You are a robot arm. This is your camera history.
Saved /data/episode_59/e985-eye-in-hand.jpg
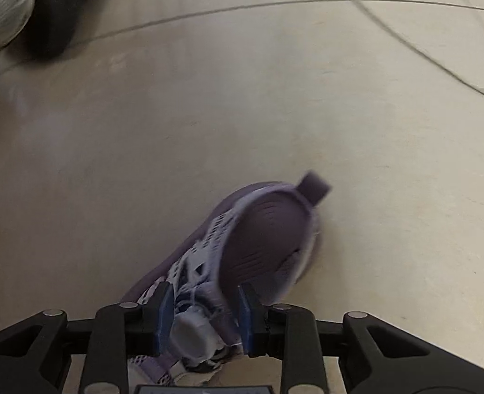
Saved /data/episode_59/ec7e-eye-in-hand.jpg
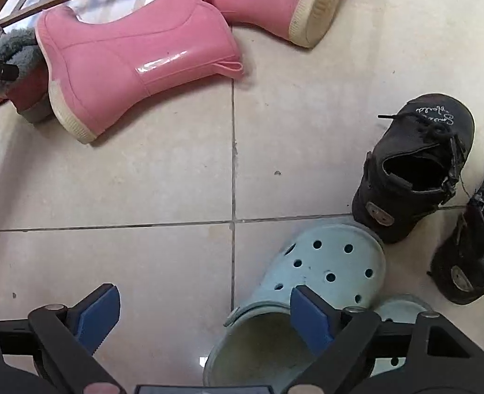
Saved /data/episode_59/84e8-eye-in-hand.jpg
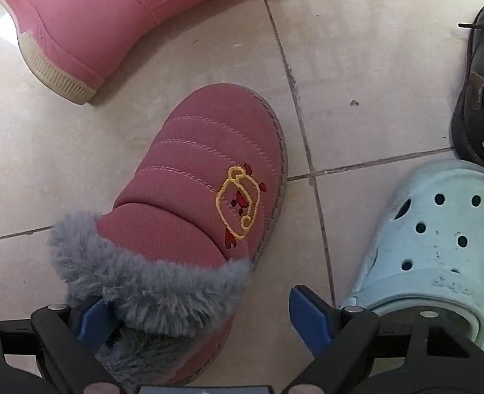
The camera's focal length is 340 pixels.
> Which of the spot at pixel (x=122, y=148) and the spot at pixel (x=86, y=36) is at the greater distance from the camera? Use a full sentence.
Of the spot at pixel (x=122, y=148) and the spot at pixel (x=86, y=36), the one with the larger depth is the spot at pixel (x=122, y=148).
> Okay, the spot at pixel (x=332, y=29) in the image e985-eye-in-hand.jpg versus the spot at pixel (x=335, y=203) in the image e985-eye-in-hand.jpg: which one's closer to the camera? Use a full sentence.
Between the spot at pixel (x=332, y=29) in the image e985-eye-in-hand.jpg and the spot at pixel (x=335, y=203) in the image e985-eye-in-hand.jpg, the one more in the foreground is the spot at pixel (x=335, y=203) in the image e985-eye-in-hand.jpg.
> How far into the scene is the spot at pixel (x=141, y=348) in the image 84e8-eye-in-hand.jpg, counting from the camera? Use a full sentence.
The depth of the spot at pixel (x=141, y=348) in the image 84e8-eye-in-hand.jpg is 12.3 cm.
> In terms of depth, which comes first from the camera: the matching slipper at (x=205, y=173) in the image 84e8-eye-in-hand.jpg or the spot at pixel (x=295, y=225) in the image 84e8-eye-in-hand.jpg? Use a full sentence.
Of the matching slipper at (x=205, y=173) in the image 84e8-eye-in-hand.jpg and the spot at pixel (x=295, y=225) in the image 84e8-eye-in-hand.jpg, the camera is closer to the matching slipper at (x=205, y=173) in the image 84e8-eye-in-hand.jpg.
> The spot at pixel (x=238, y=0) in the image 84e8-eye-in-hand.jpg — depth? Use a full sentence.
By my estimate, the spot at pixel (x=238, y=0) in the image 84e8-eye-in-hand.jpg is 25.8 cm from the camera.
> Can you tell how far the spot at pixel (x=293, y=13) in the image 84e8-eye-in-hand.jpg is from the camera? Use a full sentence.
The spot at pixel (x=293, y=13) in the image 84e8-eye-in-hand.jpg is at a depth of 24.7 cm.
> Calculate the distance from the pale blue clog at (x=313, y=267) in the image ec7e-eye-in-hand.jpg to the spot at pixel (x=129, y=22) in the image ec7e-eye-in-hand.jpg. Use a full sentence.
The 3D distance between the pale blue clog at (x=313, y=267) in the image ec7e-eye-in-hand.jpg and the spot at pixel (x=129, y=22) in the image ec7e-eye-in-hand.jpg comes to 31.3 cm.
